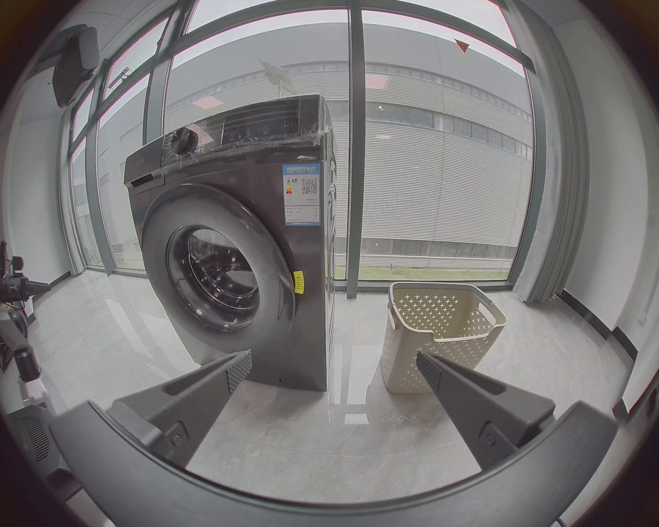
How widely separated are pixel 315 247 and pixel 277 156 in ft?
0.59

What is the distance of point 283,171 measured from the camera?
0.28 metres

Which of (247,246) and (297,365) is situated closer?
(247,246)

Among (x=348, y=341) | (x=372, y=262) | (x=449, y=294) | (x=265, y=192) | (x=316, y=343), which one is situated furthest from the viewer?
(x=372, y=262)

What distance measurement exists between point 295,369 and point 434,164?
1206 millimetres

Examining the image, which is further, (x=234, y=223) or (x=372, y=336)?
(x=372, y=336)

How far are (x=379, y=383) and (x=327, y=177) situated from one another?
0.71 metres

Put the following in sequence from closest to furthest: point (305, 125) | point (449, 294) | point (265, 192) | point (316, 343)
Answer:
point (305, 125) < point (265, 192) < point (316, 343) < point (449, 294)

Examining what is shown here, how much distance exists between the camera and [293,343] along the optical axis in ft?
1.50

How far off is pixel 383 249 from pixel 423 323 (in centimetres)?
55.4

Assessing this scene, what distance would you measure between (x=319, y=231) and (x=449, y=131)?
1093 mm

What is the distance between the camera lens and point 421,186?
926 millimetres

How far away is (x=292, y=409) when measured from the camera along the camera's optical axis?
19.88 inches

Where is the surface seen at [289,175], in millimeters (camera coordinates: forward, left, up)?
(287, 71, 152)

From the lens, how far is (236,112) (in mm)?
244

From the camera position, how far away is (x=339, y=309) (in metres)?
1.04

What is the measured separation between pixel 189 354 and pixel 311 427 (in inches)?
22.45

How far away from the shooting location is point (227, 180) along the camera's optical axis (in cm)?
29.7

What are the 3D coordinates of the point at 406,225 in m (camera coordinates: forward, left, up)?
(1.036, -0.467, 0.232)

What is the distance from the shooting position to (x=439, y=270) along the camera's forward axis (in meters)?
1.18

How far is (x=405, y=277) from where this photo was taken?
1.21m

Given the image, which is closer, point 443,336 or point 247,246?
point 247,246

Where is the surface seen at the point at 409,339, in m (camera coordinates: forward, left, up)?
(0.431, -0.211, -0.205)
